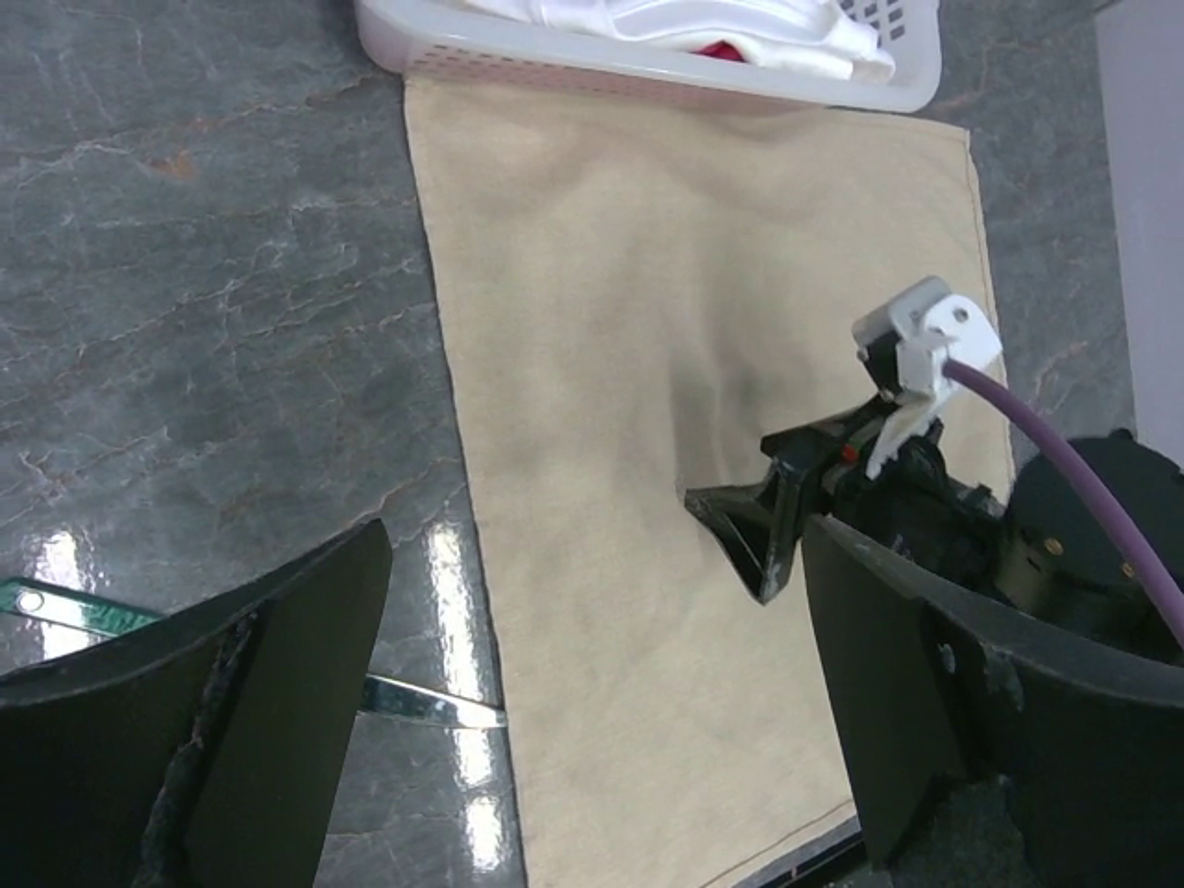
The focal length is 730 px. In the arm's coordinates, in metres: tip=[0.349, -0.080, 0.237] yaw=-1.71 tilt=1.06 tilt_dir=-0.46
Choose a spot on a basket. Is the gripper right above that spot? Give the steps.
Basket: pixel (409, 36)
Spot straight below the gripper: (368, 528)
Offset right in the image ≈ -0.012 m, after correcting for the viewing angle (in raw pixels, the point is right of the landing spot)
Offset up in the image ≈ 0.182 m
Image right, in the arm's axes = (cos(yaw), sin(yaw)) = (cos(-1.71), sin(-1.71)) = (-0.139, -0.990)
Image up, in the arm's axes = (-sin(yaw), cos(yaw)) = (0.990, -0.139)
Move = offset right × image right + offset up × image up = -0.012 × (-0.139, -0.990) + 0.182 × (0.990, -0.139) = (0.182, -0.013) m
New position = tip + move = (0.349, -0.080) + (0.182, -0.013) = (0.531, -0.093) m
Length of the move = √(0.182² + (-0.013)²) = 0.182 m
Lined up (within 0.02 m)? 0.182 ≥ 0.02, so no
